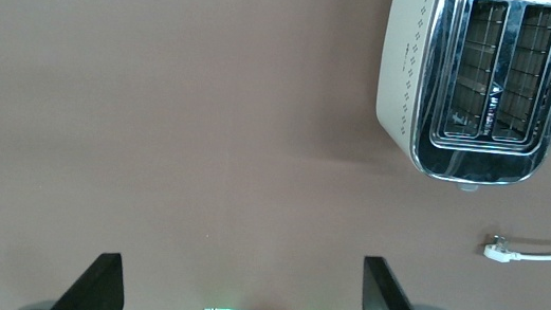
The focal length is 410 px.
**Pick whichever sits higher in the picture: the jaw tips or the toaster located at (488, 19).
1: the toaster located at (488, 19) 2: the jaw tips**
1

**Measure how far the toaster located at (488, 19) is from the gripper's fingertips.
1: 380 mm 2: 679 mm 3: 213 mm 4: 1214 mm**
1

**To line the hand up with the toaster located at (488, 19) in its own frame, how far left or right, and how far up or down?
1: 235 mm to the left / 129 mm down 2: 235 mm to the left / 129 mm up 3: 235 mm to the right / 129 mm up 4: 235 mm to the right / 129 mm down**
3

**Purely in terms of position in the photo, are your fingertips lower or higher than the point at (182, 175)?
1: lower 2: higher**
1

